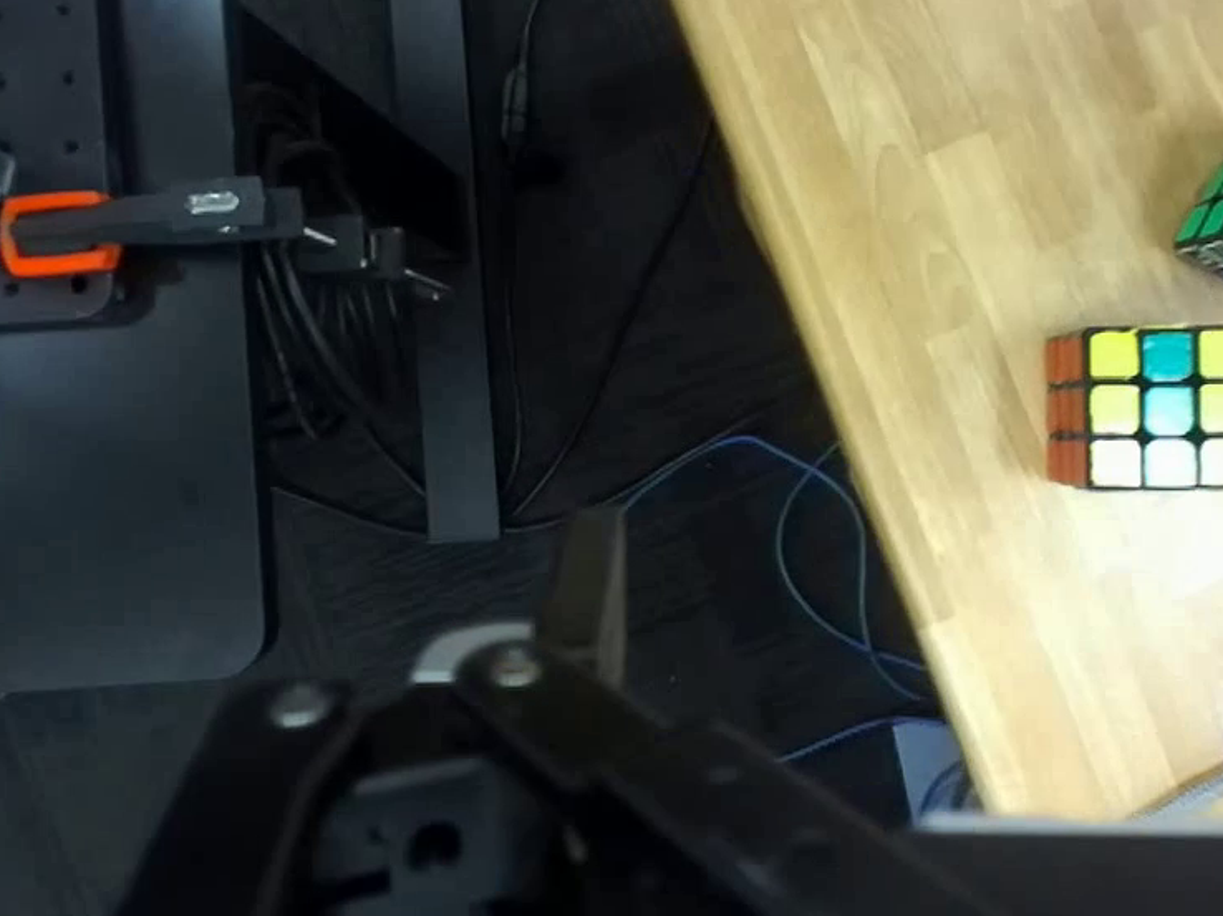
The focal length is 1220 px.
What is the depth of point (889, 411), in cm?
46.7
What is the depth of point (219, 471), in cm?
44.9
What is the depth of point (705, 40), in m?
0.469
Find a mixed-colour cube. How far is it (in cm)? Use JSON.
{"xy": [1150, 386], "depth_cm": 40.7}
